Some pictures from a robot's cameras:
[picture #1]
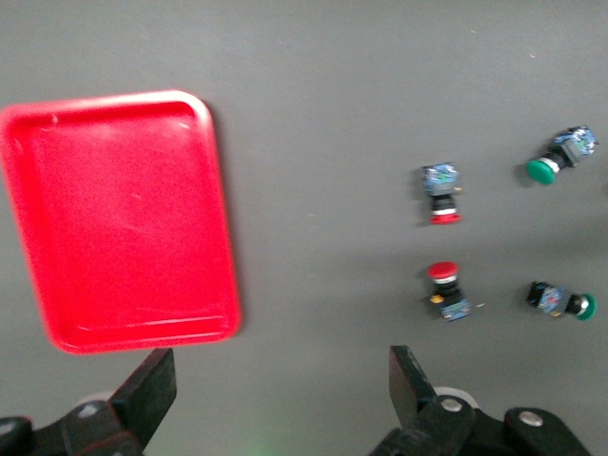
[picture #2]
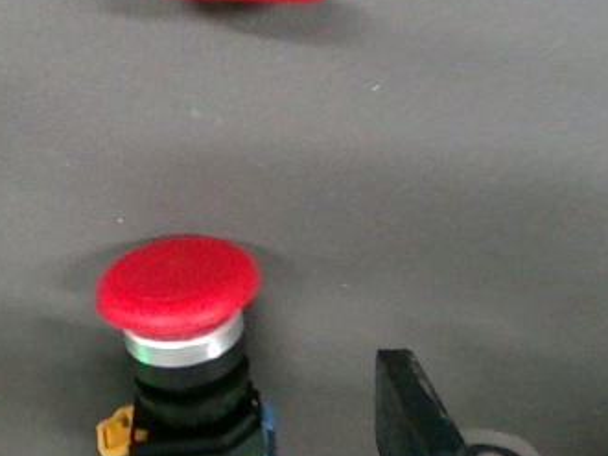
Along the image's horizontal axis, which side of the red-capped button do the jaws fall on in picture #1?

Left

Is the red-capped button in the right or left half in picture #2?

Left

